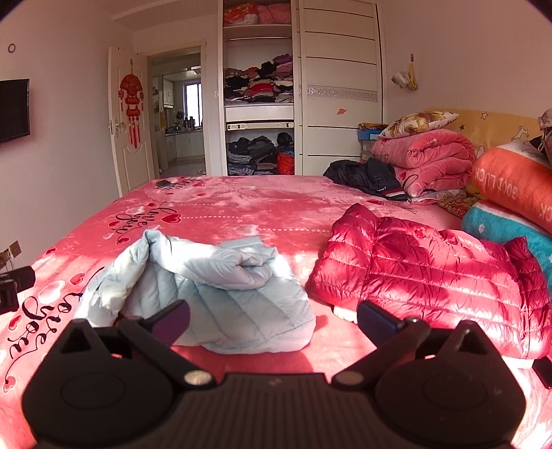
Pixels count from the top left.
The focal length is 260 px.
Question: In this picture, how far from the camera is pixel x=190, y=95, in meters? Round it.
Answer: That's 5.08 meters.

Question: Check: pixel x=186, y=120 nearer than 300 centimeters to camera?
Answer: No.

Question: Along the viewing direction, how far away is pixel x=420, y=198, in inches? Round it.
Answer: Maybe 40 inches.

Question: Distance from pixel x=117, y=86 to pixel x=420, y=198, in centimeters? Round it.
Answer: approx 276 centimeters

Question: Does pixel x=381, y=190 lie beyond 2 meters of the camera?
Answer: No.

